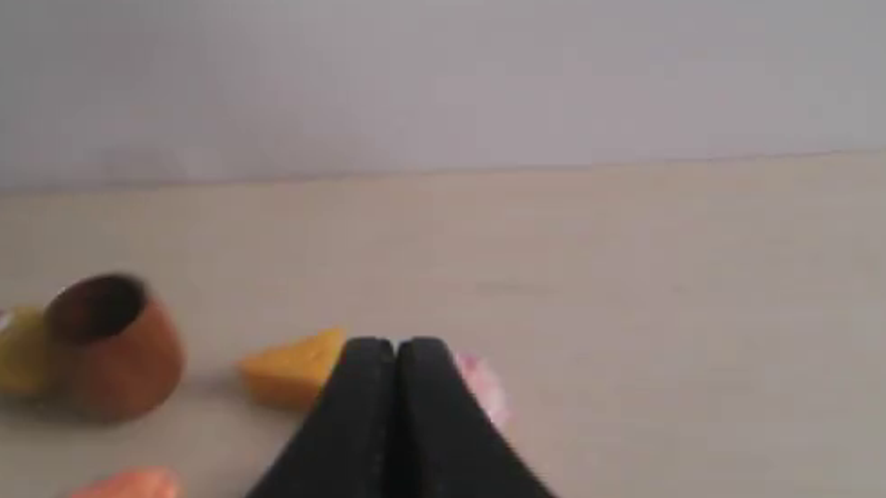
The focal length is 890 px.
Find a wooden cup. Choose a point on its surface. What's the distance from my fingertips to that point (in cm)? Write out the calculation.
Where the fingertips would meet: at (398, 406), depth ≈ 12.0 cm
Wooden cup: at (119, 358), depth ≈ 52.3 cm
Forward = object depth − fingertip depth = 52.3 − 12.0 = 40.3 cm
Right of the fingertips ≈ -15.8 cm
Down from the fingertips ≈ 8.5 cm
Distance = √(forward² + right² + down²) = √(40.3² + (-15.8)² + 8.5²) = 44.1 cm
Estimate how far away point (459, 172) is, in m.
0.728
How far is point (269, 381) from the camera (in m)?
0.541
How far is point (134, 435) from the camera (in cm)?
55.3
